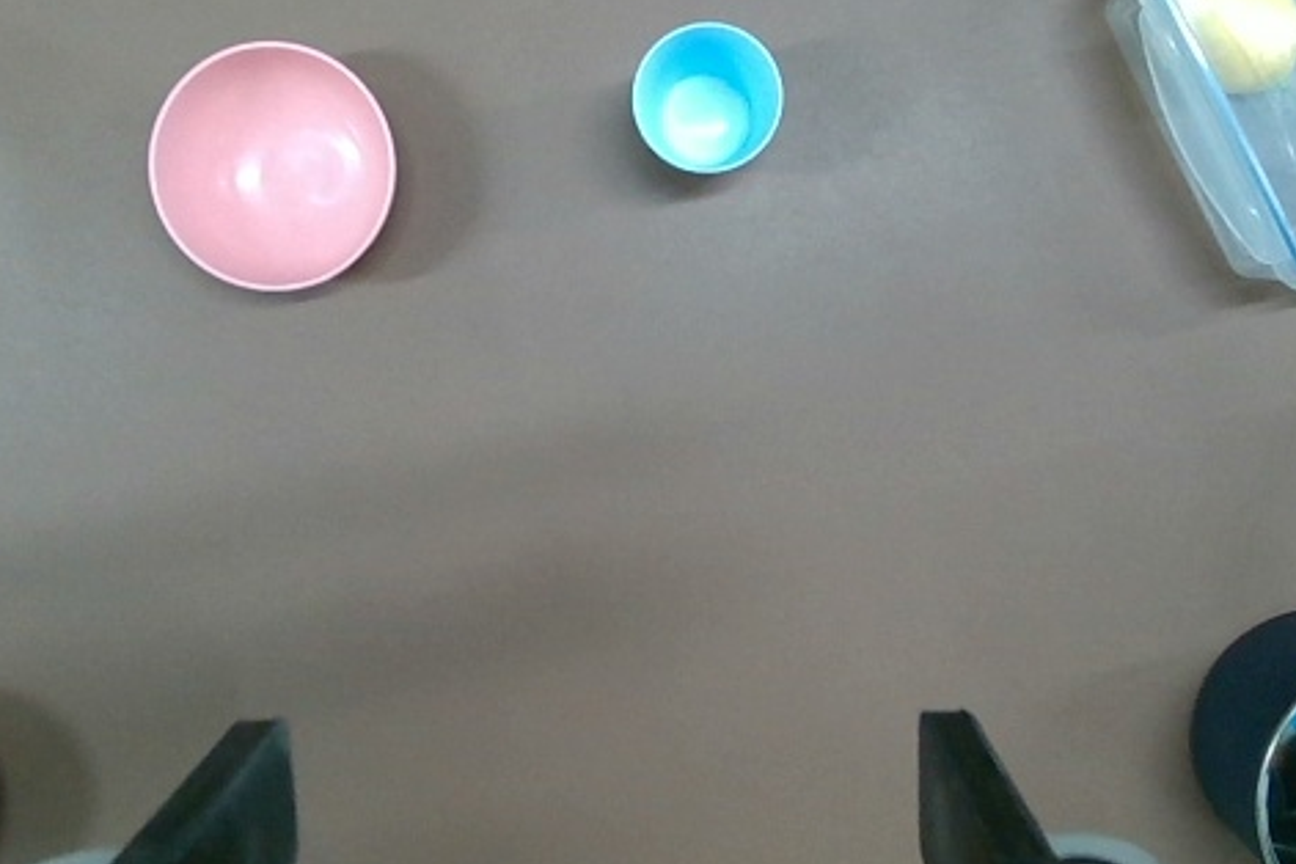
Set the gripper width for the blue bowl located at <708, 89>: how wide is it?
I'd estimate 8 cm.
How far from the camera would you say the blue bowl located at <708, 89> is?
Its depth is about 61 cm.
